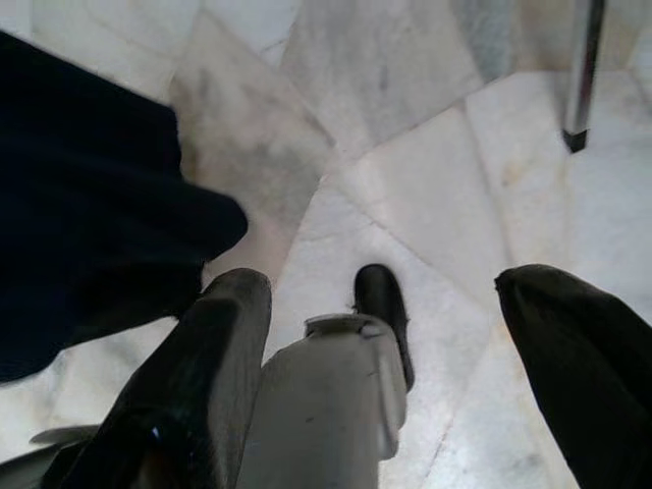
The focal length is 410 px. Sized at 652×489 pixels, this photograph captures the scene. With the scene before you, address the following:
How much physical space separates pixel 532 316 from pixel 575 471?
29 mm

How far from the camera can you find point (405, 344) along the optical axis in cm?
61.6

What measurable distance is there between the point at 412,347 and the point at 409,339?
13 mm

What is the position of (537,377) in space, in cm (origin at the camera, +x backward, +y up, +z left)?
(-8.6, -3.0, -4.4)

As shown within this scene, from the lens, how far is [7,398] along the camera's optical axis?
2.479ft

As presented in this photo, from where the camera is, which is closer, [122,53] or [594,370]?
[594,370]

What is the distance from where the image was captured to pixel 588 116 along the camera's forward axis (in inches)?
20.62

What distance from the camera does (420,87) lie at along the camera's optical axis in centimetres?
61.7

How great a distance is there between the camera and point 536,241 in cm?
59.7

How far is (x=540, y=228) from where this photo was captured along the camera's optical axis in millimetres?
596

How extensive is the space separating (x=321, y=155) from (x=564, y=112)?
1.178ft

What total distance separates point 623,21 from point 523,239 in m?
0.33

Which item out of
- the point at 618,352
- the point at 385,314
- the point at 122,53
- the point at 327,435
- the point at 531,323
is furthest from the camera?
the point at 122,53

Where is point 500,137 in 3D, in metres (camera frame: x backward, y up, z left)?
(-0.601, 0.146, -0.254)

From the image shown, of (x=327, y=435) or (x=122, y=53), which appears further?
(x=122, y=53)

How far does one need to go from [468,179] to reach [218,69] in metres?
0.44

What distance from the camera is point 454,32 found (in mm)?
608

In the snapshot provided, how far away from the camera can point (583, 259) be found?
589 mm

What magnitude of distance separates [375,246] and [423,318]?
13.1cm

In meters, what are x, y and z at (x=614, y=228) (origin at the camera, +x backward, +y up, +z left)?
(-0.583, 0.010, -0.411)

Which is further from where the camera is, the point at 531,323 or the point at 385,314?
the point at 385,314

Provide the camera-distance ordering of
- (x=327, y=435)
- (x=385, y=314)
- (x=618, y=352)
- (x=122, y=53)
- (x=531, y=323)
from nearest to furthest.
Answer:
(x=618, y=352)
(x=531, y=323)
(x=327, y=435)
(x=385, y=314)
(x=122, y=53)

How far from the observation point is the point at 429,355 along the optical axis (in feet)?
2.02
